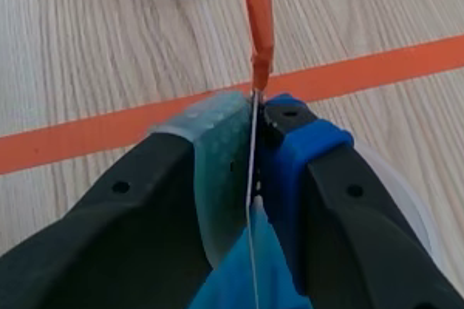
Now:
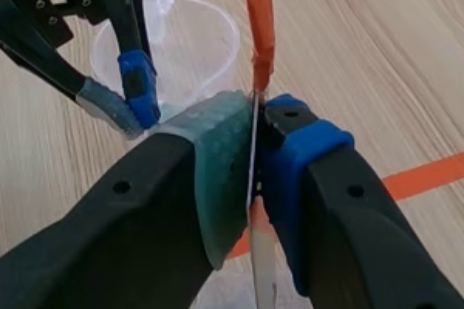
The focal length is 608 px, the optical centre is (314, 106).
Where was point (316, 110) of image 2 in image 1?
out of view
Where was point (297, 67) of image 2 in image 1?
out of view
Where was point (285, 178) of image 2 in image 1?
on the gripper
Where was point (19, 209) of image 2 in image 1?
out of view
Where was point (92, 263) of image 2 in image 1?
on the gripper
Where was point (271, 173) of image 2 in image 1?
on the gripper
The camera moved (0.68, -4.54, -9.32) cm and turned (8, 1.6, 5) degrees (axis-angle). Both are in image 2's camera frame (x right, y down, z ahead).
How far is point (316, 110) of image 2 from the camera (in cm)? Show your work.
In image 1: out of view, so can't triangulate
Estimated depth: about 46.5 cm
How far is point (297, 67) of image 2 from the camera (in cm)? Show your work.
In image 1: out of view, so can't triangulate
Estimated depth: about 49.3 cm
